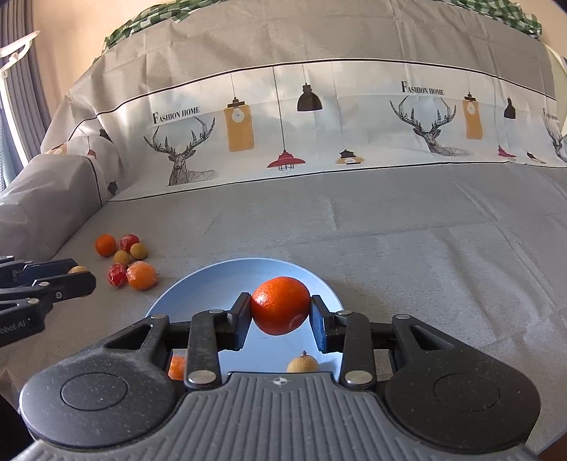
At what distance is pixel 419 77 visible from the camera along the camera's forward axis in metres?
0.505

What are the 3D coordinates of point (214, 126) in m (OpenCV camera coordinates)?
(-0.162, -0.269, 0.584)

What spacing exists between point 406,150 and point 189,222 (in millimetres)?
494

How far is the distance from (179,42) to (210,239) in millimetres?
521

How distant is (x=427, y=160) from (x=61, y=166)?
31.64 inches

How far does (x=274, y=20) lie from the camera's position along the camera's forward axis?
1.551 ft

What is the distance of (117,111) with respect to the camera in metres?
0.545

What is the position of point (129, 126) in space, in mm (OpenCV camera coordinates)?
(-398, -292, 565)

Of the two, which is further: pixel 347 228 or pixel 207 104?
pixel 207 104

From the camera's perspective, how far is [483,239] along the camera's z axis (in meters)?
0.298

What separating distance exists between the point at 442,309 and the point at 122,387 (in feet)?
0.909

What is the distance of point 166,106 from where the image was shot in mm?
560

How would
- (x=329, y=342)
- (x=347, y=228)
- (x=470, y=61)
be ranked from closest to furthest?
(x=329, y=342) < (x=347, y=228) < (x=470, y=61)

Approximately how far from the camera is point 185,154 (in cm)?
60.6

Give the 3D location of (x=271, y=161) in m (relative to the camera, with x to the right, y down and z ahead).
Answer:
(-0.023, -0.173, 0.579)

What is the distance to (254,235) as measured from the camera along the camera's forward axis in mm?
379

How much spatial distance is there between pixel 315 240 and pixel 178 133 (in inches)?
18.46

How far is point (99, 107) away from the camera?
0.531 metres

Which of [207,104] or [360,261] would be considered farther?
[207,104]

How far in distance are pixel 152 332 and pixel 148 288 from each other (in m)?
0.276

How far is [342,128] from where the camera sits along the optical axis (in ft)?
1.869

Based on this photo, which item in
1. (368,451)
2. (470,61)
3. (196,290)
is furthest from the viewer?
(470,61)

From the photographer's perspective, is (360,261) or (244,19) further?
(244,19)
